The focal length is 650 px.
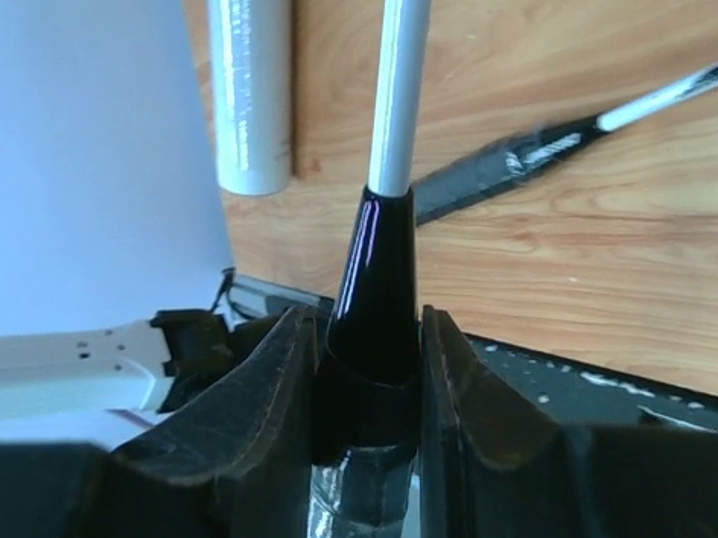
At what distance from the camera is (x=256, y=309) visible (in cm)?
78.6

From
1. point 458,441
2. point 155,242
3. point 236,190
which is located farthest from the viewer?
point 155,242

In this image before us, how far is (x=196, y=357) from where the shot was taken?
554 millimetres

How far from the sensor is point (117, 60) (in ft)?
2.722

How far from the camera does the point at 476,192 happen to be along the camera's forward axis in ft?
1.010

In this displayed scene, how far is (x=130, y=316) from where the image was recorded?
867 millimetres

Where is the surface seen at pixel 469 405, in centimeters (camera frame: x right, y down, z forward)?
(1.4, 1.7, 8.4)

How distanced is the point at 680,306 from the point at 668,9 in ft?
0.356

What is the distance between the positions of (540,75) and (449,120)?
3.02 inches

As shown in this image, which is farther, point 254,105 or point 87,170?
point 87,170

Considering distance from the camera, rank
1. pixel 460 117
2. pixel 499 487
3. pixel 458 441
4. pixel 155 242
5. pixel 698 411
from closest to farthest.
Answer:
pixel 499 487, pixel 458 441, pixel 698 411, pixel 460 117, pixel 155 242

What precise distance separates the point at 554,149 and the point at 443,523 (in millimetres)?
206

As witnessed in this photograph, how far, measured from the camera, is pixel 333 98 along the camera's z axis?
1.555ft

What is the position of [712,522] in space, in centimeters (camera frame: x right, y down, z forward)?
(1.7, 1.2, 3.2)

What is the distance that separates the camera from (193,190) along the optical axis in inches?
34.81

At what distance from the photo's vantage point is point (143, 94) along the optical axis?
0.846 meters

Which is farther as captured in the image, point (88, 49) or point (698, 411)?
point (88, 49)

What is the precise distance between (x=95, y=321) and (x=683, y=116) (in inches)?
30.84

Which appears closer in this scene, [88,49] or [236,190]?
[236,190]

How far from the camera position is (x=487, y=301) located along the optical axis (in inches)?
14.24

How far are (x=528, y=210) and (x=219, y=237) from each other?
0.655 metres

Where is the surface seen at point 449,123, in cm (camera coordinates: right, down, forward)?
(4.9, -8.0, 35.2)

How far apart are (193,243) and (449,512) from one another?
85.2cm
